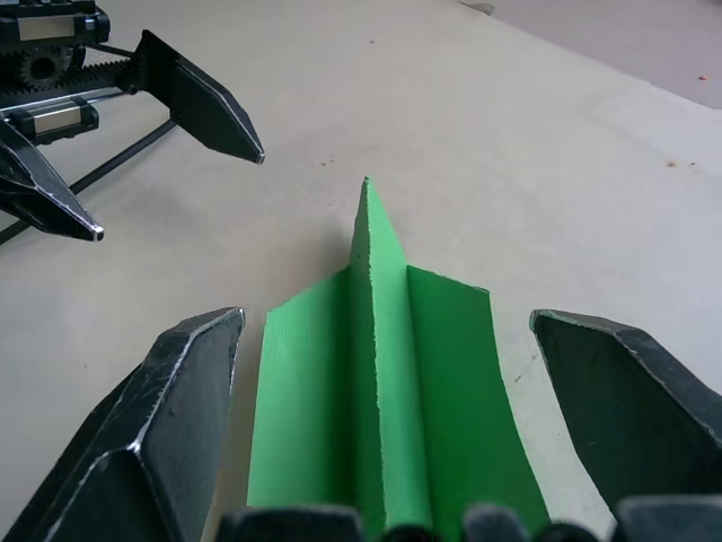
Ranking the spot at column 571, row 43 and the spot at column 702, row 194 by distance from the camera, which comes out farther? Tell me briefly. Farther: the spot at column 571, row 43
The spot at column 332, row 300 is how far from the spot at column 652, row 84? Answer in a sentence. The distance is about 22.3 centimeters.
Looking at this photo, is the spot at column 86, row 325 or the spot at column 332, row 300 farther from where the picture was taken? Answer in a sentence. The spot at column 86, row 325 lies farther out.
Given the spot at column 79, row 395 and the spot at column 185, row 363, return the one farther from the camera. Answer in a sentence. The farther one is the spot at column 79, row 395.
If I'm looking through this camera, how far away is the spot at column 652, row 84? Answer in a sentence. The spot at column 652, row 84 sits about 24.4 centimeters away.
